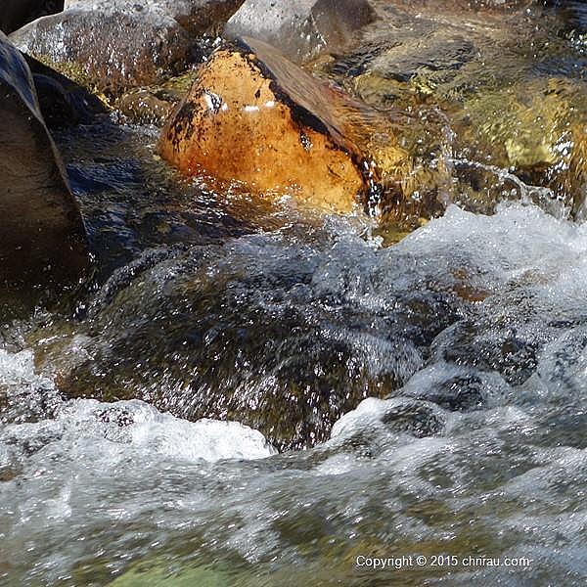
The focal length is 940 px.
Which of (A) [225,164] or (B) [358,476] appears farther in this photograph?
(A) [225,164]

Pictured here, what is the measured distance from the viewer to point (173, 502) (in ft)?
8.50

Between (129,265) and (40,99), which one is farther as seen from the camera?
(40,99)

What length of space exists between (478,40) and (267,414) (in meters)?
3.95

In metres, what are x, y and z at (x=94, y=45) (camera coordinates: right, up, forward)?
(-1.33, 1.65, 6.29)

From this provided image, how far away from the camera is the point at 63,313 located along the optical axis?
3801mm

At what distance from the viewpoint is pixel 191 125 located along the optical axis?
5031mm

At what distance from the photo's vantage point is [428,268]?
403cm

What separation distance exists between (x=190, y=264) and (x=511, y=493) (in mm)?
2079

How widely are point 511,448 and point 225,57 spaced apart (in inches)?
123

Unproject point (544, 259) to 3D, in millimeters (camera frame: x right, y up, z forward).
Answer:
(1107, 149, 4164)

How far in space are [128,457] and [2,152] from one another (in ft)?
4.12

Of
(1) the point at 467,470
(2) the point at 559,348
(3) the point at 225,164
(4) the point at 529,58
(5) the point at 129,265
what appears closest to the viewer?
(1) the point at 467,470

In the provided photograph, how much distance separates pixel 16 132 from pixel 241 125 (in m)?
1.66

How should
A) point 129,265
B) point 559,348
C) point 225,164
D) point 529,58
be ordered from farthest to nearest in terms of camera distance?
1. point 529,58
2. point 225,164
3. point 129,265
4. point 559,348

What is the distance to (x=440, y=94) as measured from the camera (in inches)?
218

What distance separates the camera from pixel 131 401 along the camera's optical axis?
10.7 feet

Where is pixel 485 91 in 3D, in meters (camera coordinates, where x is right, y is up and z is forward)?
(1.11, 1.17, 5.46)

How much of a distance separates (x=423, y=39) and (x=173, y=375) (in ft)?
12.6

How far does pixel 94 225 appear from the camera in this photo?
4.34 metres

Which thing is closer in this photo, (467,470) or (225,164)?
(467,470)

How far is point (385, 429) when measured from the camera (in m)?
2.98

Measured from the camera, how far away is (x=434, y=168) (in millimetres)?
4973
